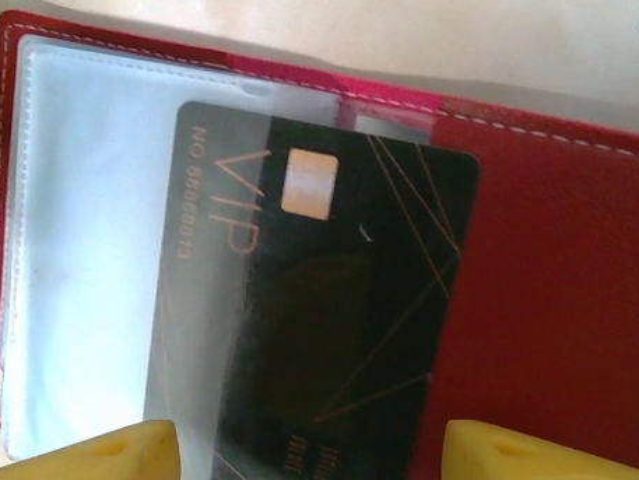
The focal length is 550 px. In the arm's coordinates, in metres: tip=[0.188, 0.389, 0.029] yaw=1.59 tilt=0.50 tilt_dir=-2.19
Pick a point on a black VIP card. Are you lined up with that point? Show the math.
Black VIP card: pixel (312, 246)
Where the gripper would land: (329, 425)
Gap right in the picture: about -0.003 m
Gap up in the picture: about 0.033 m
Picture right, in the arm's axes = (cos(yaw), sin(yaw)) = (cos(1.59), sin(1.59)) = (-0.019, 1.000)
Picture up, in the arm's axes = (-sin(yaw), cos(yaw)) = (-1.000, -0.019)
Move = gap right * picture right + gap up * picture up = -0.003 * (-0.019, 1.000) + 0.033 * (-1.000, -0.019) = (-0.033, -0.004) m
Goal = tip + move = (0.188, 0.389) + (-0.033, -0.004) = (0.155, 0.385) m
Distance to move = sqrt((-0.033)^2 + (-0.004)^2) = 0.033 m
Lined up (within 0.02 m)? 0.033 >= 0.02, so no
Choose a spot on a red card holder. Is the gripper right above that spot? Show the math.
Red card holder: pixel (601, 325)
Where the gripper would land: (329, 425)
Gap right in the picture: about 0.043 m
Gap up in the picture: about 0.023 m
Picture right, in the arm's axes = (cos(yaw), sin(yaw)) = (cos(1.59), sin(1.59)) = (-0.019, 1.000)
Picture up, in the arm's axes = (-sin(yaw), cos(yaw)) = (-1.000, -0.019)
Move = gap right * picture right + gap up * picture up = 0.043 * (-0.019, 1.000) + 0.023 * (-1.000, -0.019) = (-0.024, 0.043) m
Goal = tip + move = (0.188, 0.389) + (-0.024, 0.043) = (0.164, 0.432) m
Distance to move = sqrt((-0.024)^2 + 0.043^2) = 0.049 m
Lined up (within 0.02 m)? 0.049 >= 0.02, so no
